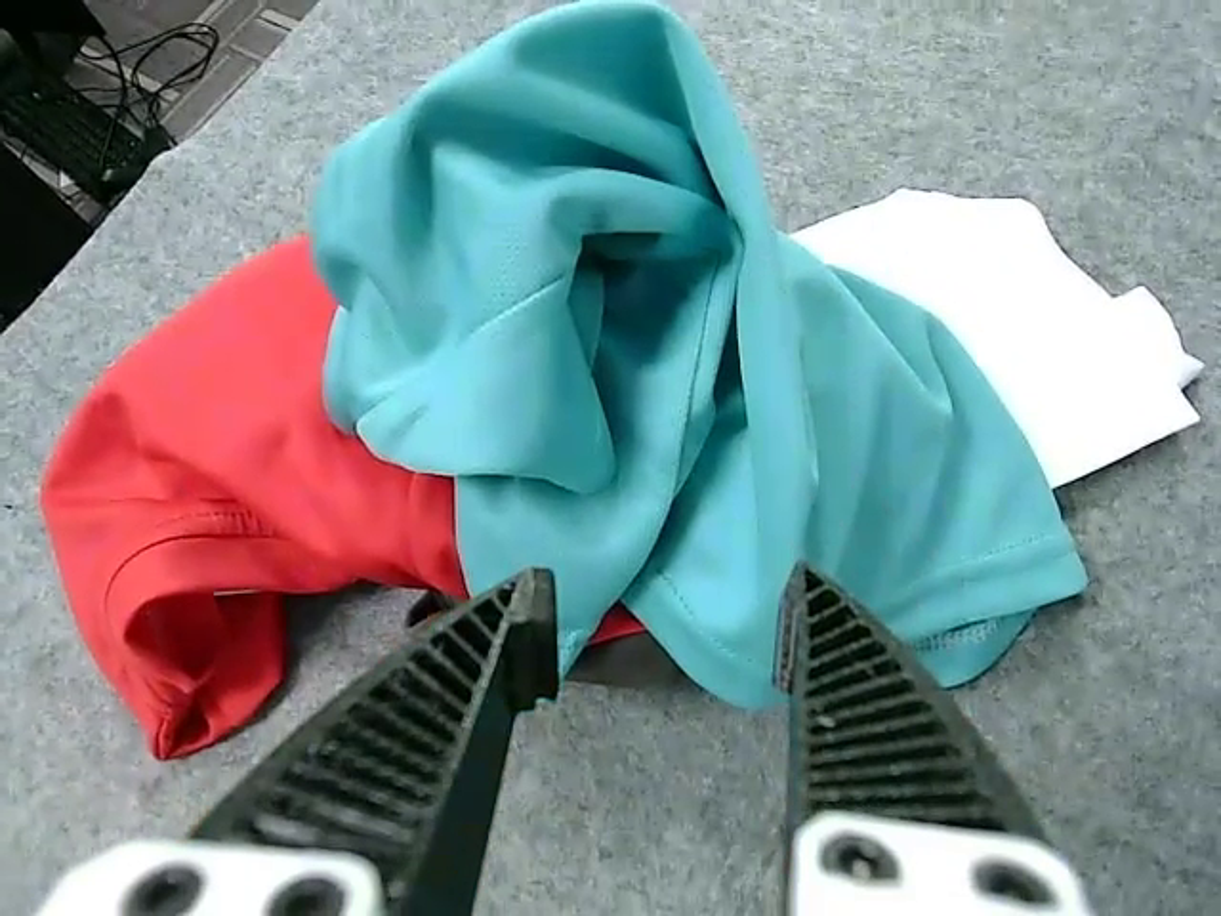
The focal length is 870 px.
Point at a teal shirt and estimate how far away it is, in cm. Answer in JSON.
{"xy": [672, 409], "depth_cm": 20.1}
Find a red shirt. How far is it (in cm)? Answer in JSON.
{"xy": [205, 495], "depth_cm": 27.6}
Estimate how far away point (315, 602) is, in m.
0.319
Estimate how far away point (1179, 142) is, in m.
0.309
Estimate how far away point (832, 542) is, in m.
0.204
